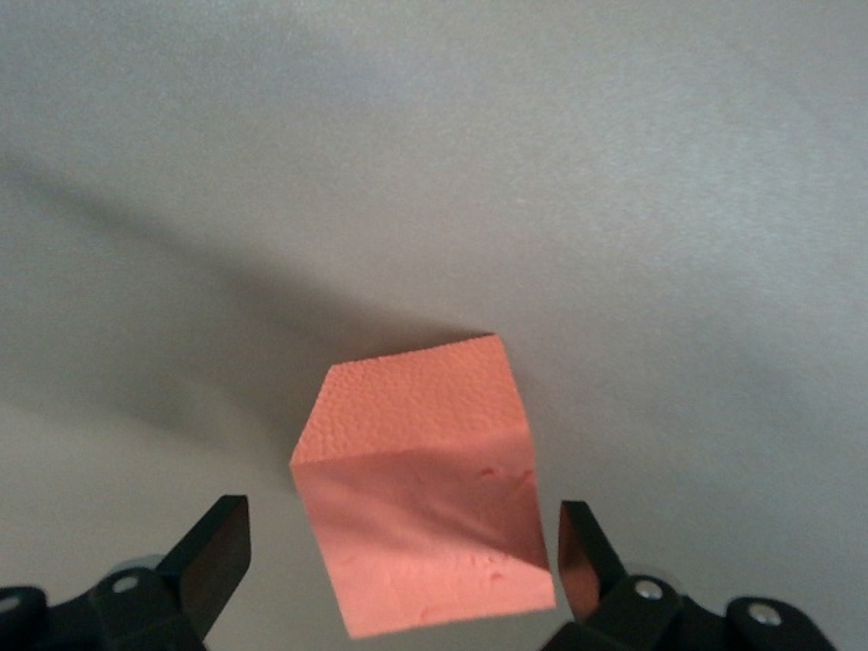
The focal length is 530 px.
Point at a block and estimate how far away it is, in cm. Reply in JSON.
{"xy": [414, 474], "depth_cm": 12.5}
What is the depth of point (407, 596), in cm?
13.7
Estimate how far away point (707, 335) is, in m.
0.17
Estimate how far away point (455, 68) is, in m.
0.15
